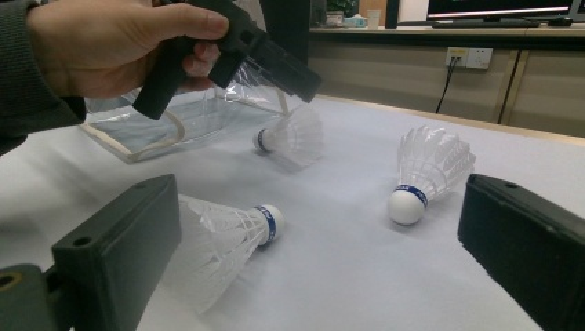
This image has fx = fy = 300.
[INFO] estimated 3D distance, the point at (66, 214) to the point at (140, 251): 244 mm
[INFO] estimated 3D distance, the point at (40, 66) to the point at (457, 265): 303 mm
[INFO] estimated 3D distance, the point at (225, 214) to the point at (440, 73): 1520 mm
[INFO] farther from lens, the point at (225, 214) or the point at (402, 251): the point at (402, 251)
